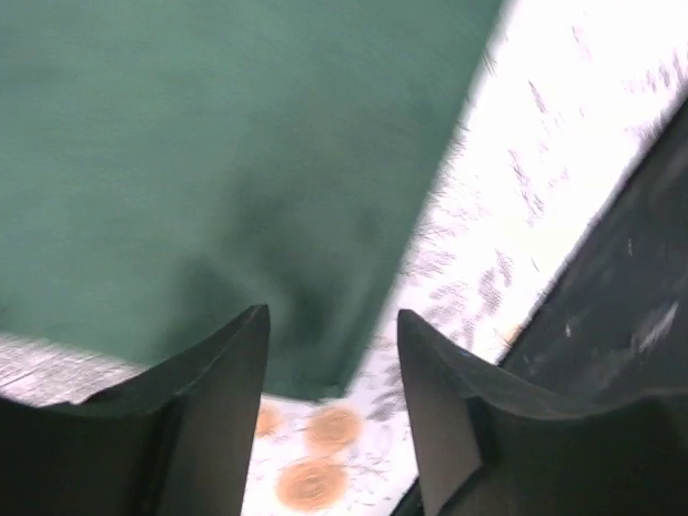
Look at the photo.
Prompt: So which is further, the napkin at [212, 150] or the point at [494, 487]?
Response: The napkin at [212, 150].

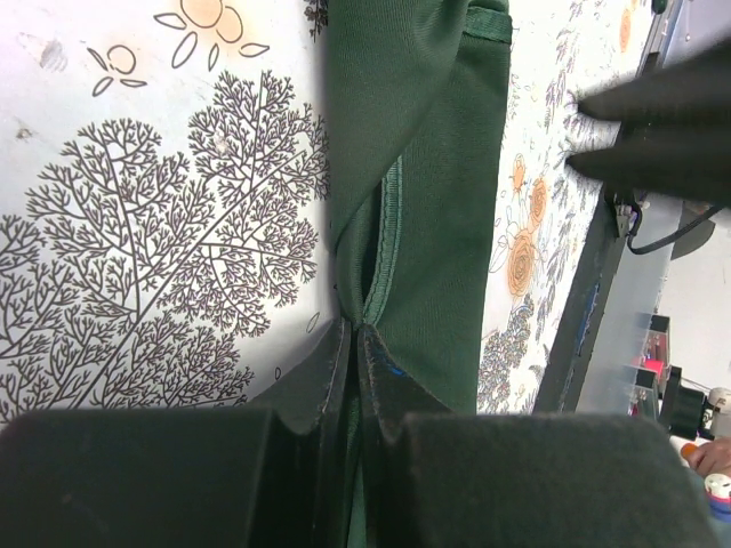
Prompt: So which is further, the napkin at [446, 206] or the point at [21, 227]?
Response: The napkin at [446, 206].

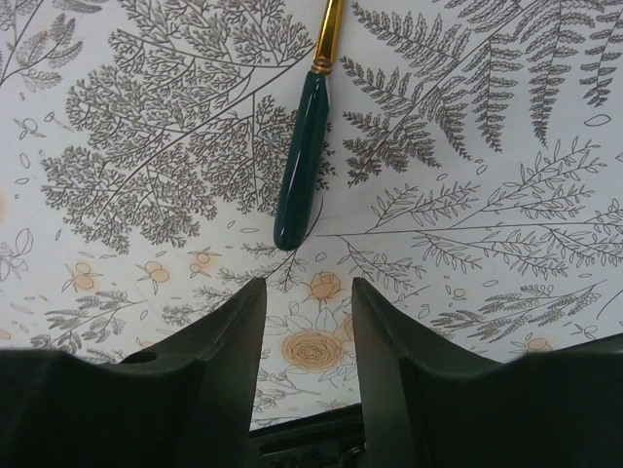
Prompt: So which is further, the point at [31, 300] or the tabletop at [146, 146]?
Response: The point at [31, 300].

